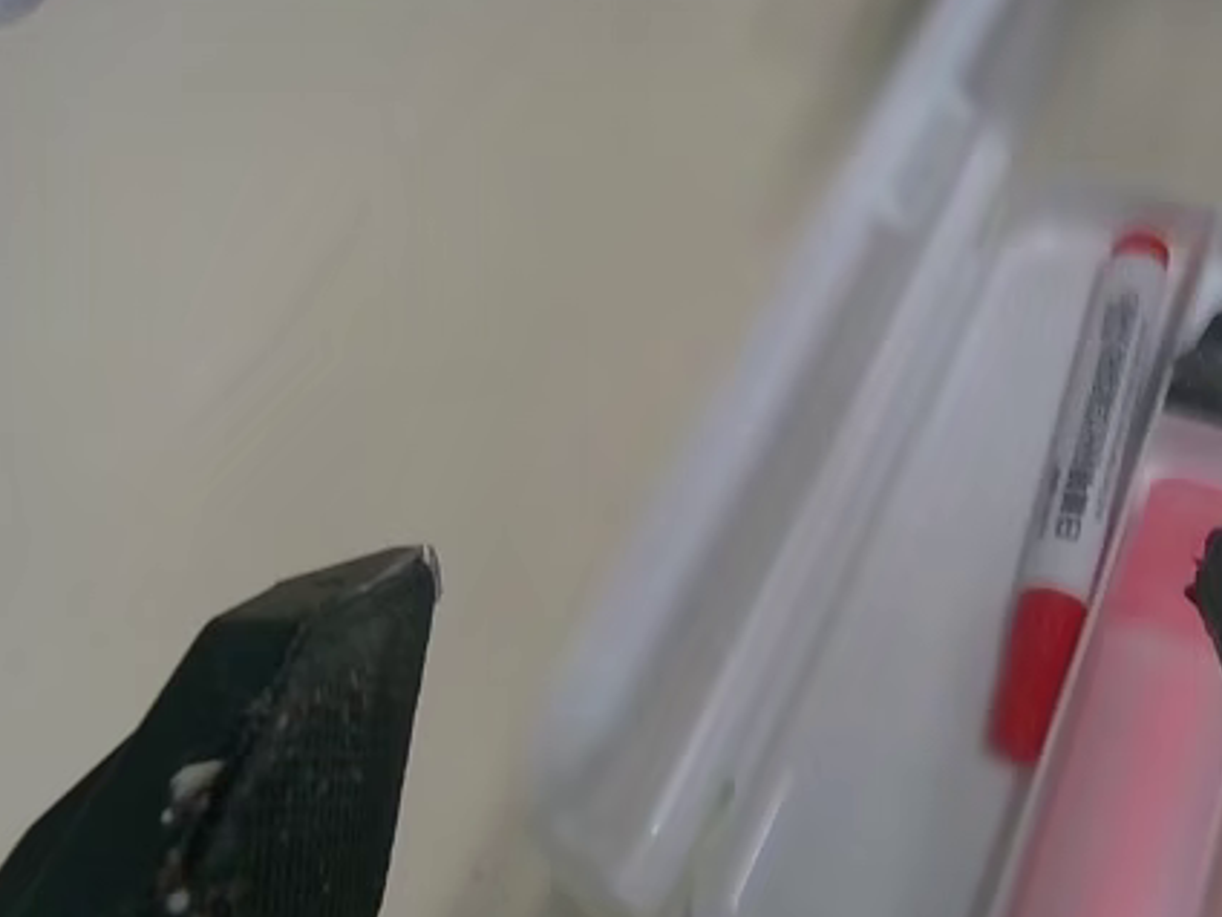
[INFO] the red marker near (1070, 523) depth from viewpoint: 0.222 metres
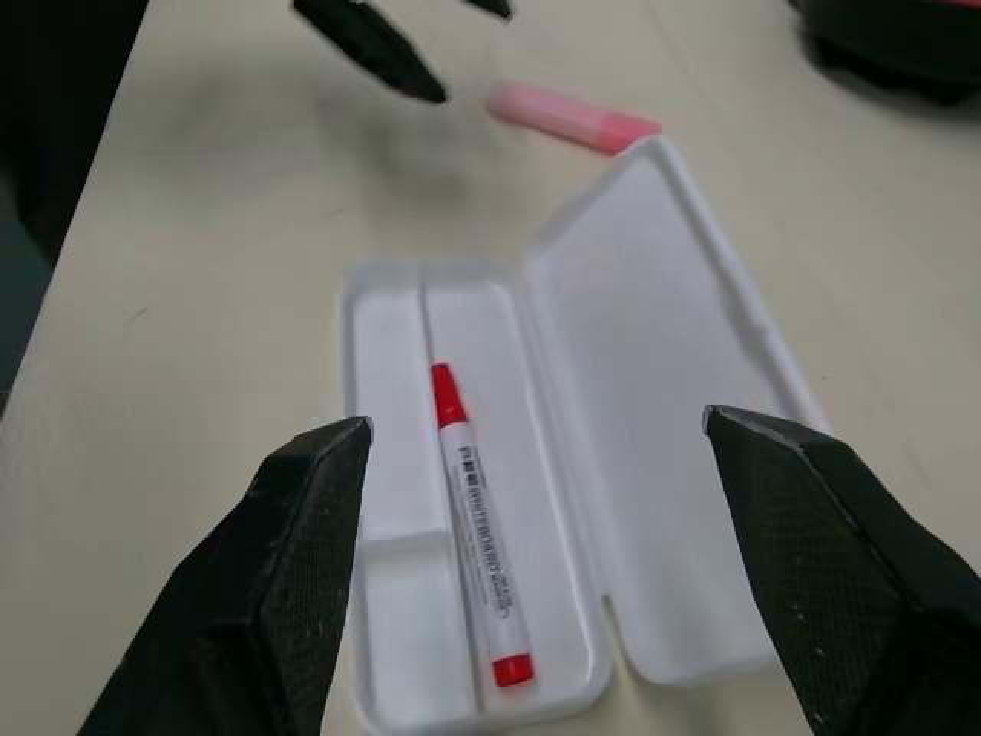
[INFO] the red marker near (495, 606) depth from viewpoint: 0.204 metres
